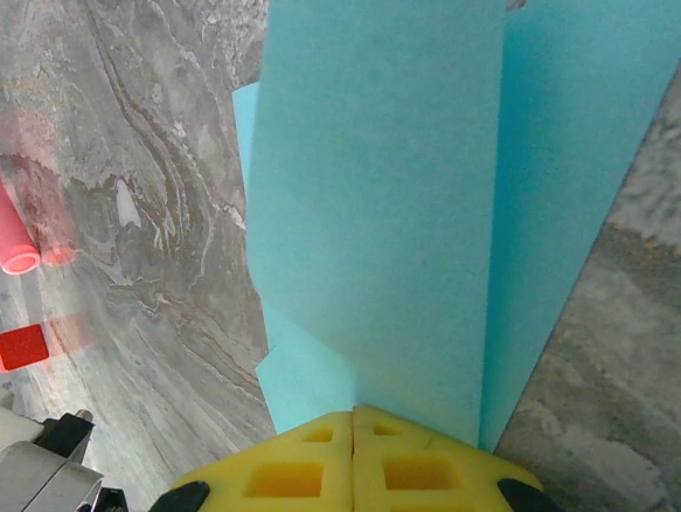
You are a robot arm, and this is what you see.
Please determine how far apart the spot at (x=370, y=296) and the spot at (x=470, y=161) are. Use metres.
0.029 metres.

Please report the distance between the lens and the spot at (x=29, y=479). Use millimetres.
104 millimetres.

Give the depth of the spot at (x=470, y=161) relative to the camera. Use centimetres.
6.1 centimetres.

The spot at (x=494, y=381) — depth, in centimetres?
6.8 centimetres.

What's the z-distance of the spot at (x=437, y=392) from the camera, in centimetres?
7.4 centimetres.

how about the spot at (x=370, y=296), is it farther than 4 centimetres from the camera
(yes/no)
Yes.

